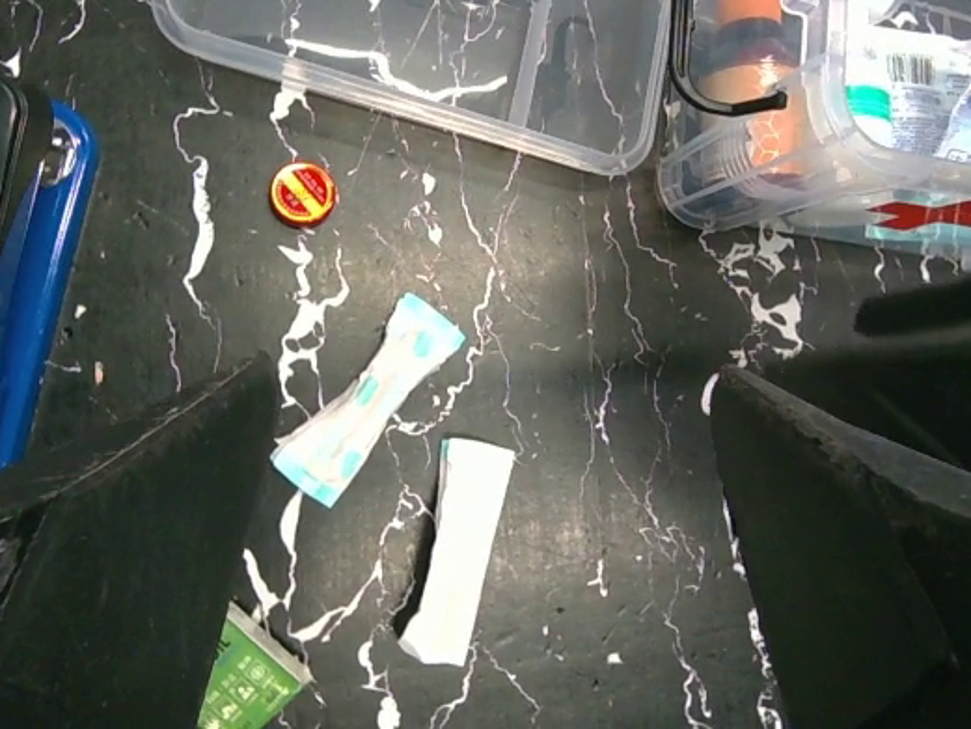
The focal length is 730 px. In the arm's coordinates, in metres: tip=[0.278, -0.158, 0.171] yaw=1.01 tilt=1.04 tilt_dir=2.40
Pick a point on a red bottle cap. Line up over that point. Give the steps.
Red bottle cap: at (302, 194)
Going straight down, the gripper lands at: (388, 385)
Offset right in the image: about -0.036 m
Offset up in the image: about 0.074 m
Image right, in the arm's axes = (cos(yaw), sin(yaw)) = (cos(1.01), sin(1.01)) = (0.532, 0.847)
Image up, in the arm's axes = (-sin(yaw), cos(yaw)) = (-0.847, 0.532)
Move = offset right * image right + offset up * image up = -0.036 * (0.532, 0.847) + 0.074 * (-0.847, 0.532) = (-0.082, 0.009) m
Goal = tip + move = (0.278, -0.158) + (-0.082, 0.009) = (0.196, -0.149) m
Distance to move = sqrt((-0.082)^2 + 0.009^2) = 0.082 m
Lined up already (within 0.02 m)? 0.082 >= 0.02, so no
